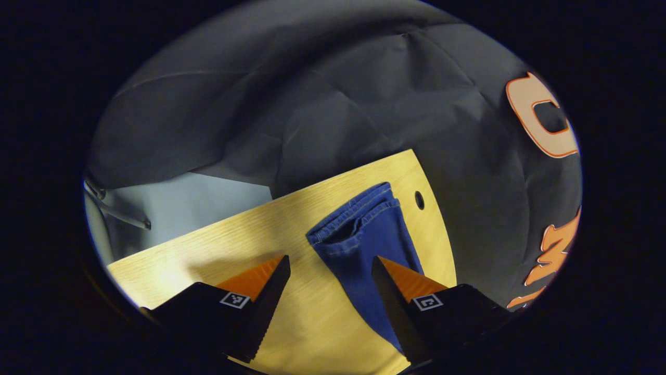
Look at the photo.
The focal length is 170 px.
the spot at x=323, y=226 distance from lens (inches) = 7.9
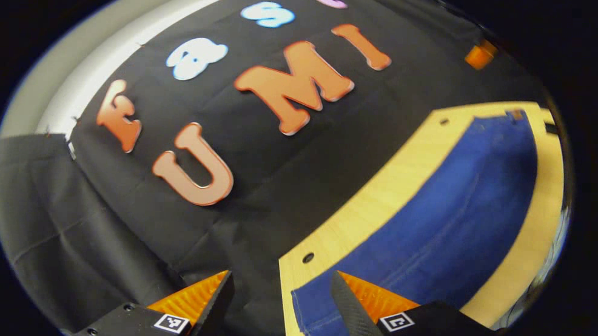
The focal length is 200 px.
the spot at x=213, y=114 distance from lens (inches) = 23.5
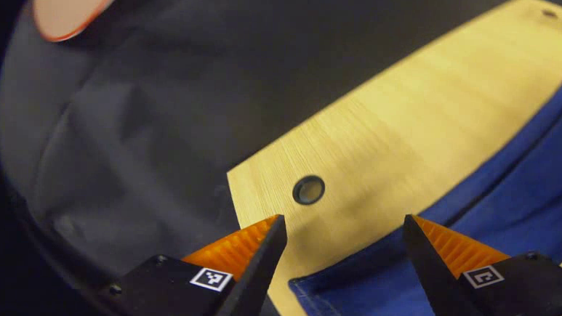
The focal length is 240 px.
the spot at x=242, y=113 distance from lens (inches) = 16.1
